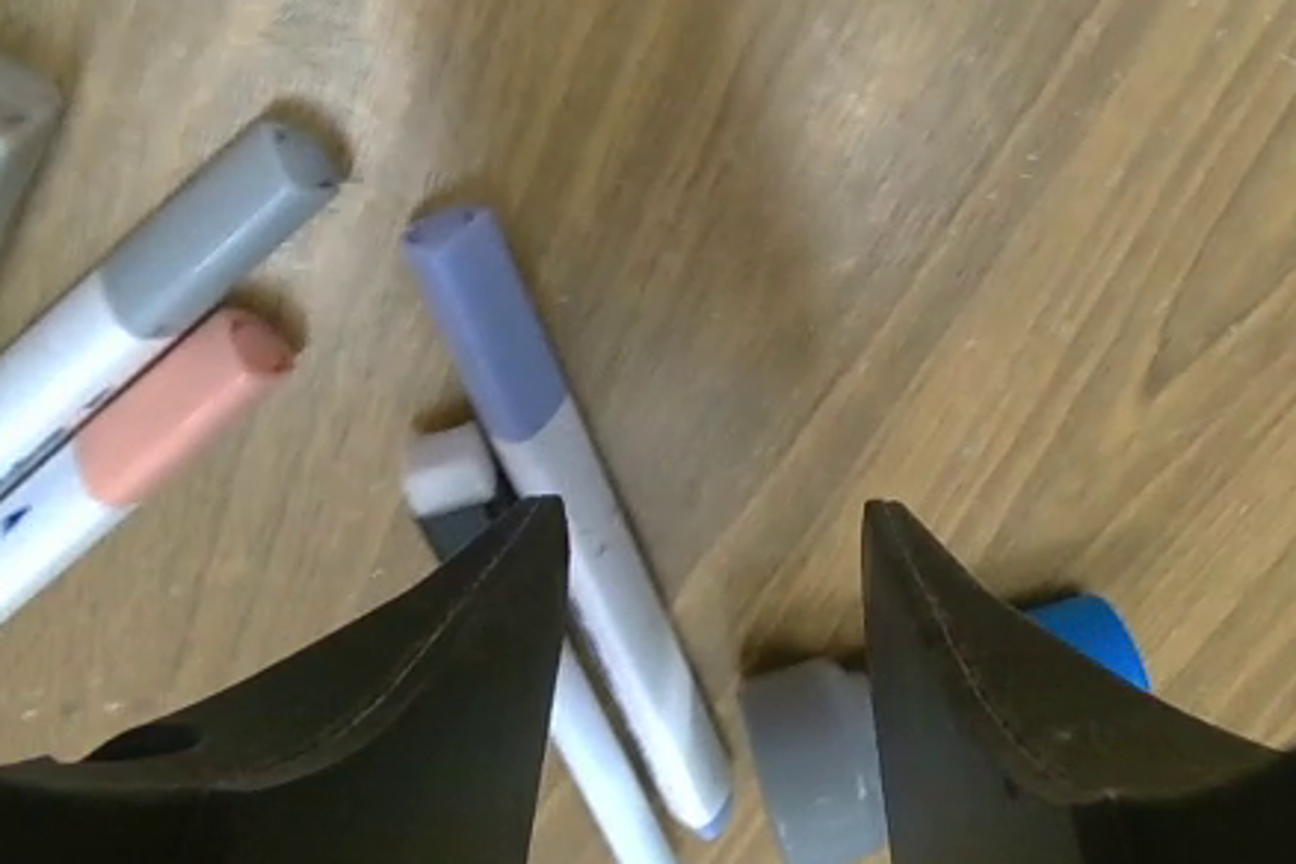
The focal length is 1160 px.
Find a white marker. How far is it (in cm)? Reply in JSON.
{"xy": [270, 181], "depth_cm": 13.7}
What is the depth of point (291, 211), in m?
0.140
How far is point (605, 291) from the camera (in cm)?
16.1
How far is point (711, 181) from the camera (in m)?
0.155
